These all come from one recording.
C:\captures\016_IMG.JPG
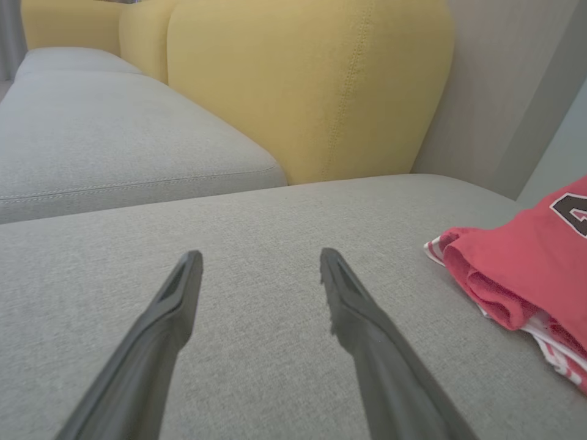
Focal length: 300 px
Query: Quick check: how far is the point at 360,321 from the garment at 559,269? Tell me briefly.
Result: Roughly 26.0 centimeters in a straight line.
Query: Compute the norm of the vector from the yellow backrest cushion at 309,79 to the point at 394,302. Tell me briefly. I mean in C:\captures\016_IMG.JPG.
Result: Just about 49.3 centimeters.
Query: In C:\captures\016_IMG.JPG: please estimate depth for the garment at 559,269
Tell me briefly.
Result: 25.0 centimeters or so.
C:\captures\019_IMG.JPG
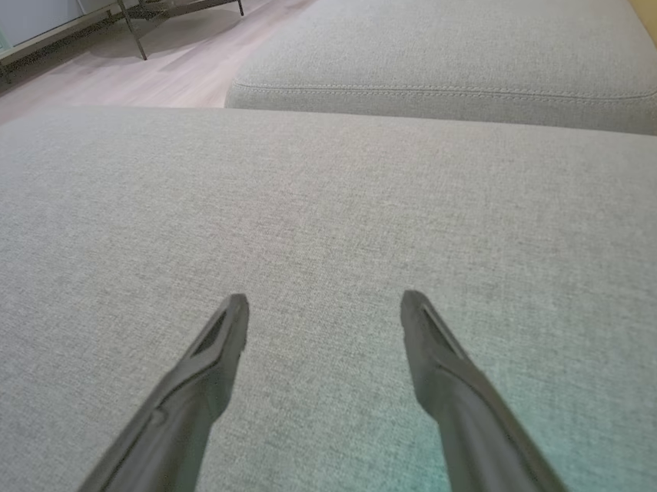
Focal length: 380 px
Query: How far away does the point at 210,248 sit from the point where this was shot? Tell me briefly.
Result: Its depth is about 20.2 centimeters.
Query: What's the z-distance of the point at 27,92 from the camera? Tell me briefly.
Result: It's 179.9 centimeters away.
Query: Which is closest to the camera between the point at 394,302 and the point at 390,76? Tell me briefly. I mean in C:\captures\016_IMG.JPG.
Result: I'd say the point at 394,302.
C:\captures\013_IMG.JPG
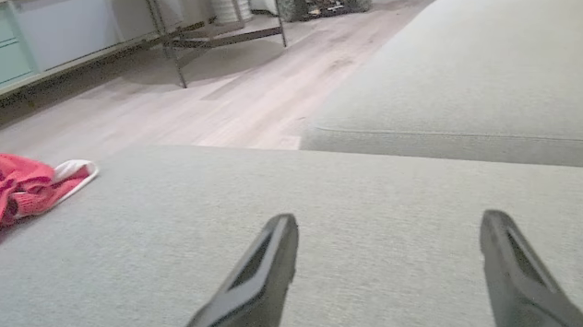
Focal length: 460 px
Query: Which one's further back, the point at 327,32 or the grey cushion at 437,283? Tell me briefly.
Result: The point at 327,32 is more distant.
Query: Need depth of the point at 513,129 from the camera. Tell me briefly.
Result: Depth: 57.5 centimeters.
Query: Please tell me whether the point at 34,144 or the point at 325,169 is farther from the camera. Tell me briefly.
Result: The point at 34,144 lies farther out.
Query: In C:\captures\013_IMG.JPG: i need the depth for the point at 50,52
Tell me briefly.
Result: I'd say 241.6 centimeters.
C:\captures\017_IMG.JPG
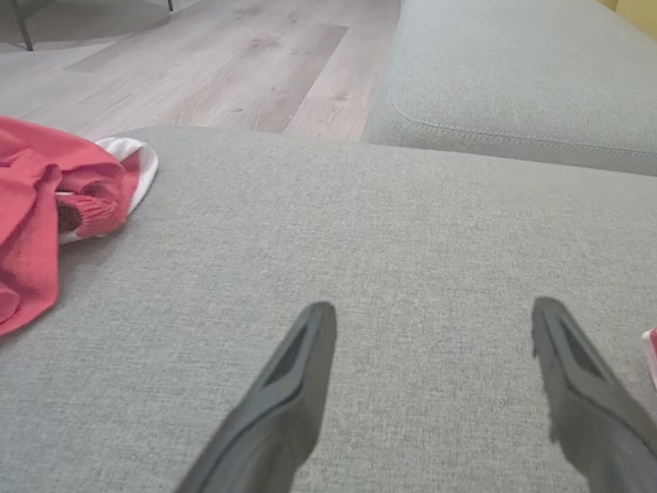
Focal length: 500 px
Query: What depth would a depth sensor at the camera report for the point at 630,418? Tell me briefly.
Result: Its depth is about 6.5 centimeters.
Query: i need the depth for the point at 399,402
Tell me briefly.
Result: Estimated at 20.4 centimeters.
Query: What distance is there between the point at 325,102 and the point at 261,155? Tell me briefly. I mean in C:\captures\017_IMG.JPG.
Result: I'd say 119.7 centimeters.
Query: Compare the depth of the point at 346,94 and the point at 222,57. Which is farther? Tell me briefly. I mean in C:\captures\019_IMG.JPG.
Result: That would be the point at 222,57.
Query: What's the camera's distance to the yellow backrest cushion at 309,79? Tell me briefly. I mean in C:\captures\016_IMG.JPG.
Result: About 59.4 centimeters.
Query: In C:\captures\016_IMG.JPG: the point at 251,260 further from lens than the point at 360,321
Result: yes
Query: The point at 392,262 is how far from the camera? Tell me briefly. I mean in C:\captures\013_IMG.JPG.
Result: Roughly 32.7 centimeters from the viewpoint.
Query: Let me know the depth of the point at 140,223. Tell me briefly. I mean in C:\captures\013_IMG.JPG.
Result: Roughly 47.1 centimeters from the viewpoint.
